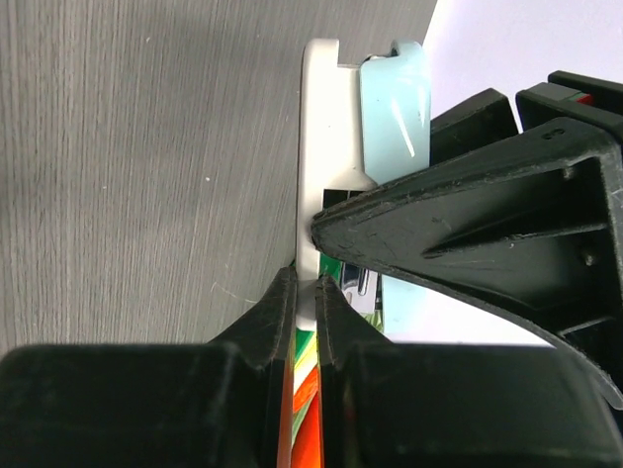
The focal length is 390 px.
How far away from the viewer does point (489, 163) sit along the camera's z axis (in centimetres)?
10.3

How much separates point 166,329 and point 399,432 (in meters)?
0.269

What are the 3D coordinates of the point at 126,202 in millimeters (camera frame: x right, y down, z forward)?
(-95, -16, 197)

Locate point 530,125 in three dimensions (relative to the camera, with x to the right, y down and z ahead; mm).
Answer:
(75, -37, 130)

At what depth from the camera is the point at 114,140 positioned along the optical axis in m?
0.177

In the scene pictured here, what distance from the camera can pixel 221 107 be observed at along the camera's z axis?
0.231 metres

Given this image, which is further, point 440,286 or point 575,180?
point 440,286

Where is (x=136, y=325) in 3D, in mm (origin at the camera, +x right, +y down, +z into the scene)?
(-109, 57, 242)

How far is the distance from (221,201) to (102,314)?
0.334 feet

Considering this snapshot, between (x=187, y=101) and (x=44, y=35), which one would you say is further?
(x=187, y=101)

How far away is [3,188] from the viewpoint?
0.144m

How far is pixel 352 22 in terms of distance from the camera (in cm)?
33.3

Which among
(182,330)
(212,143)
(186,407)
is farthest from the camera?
(182,330)

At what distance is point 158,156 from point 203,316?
150mm

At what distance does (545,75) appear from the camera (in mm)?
527

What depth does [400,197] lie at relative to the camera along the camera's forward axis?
0.114 meters

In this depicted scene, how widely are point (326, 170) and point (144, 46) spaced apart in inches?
4.47

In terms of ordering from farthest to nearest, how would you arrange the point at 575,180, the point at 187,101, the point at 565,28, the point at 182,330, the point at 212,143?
1. the point at 565,28
2. the point at 182,330
3. the point at 212,143
4. the point at 187,101
5. the point at 575,180

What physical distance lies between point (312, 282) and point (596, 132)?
0.299 ft

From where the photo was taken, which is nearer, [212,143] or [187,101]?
[187,101]

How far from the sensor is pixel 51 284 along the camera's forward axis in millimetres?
178

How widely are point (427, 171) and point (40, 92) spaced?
14.2 centimetres

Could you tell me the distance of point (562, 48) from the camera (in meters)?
0.513
